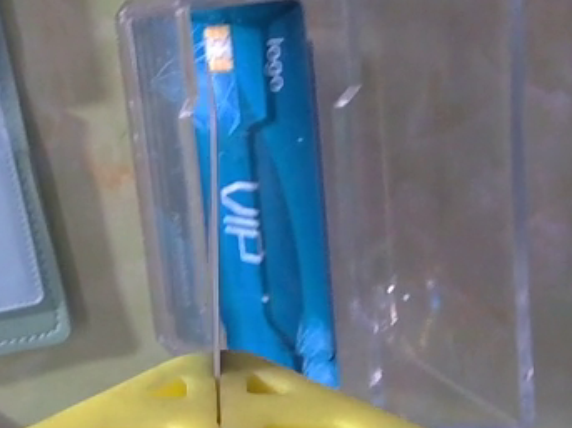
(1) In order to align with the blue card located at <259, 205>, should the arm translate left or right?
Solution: right
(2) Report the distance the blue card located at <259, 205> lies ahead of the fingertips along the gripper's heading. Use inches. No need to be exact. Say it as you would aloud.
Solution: three inches
